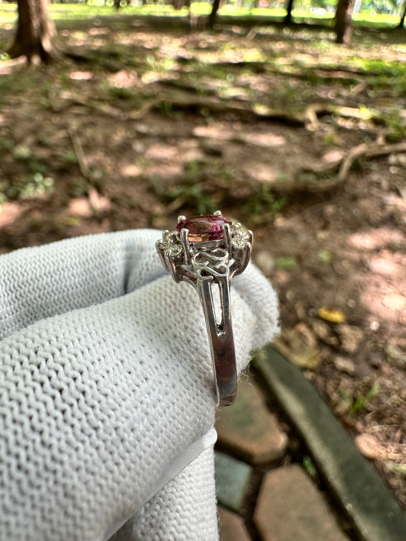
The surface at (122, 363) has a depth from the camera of 2.4 inches.
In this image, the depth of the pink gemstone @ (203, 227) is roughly 2.7 inches.
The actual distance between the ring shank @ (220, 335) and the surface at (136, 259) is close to 1.0 inches.
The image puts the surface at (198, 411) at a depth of 2.5 inches.
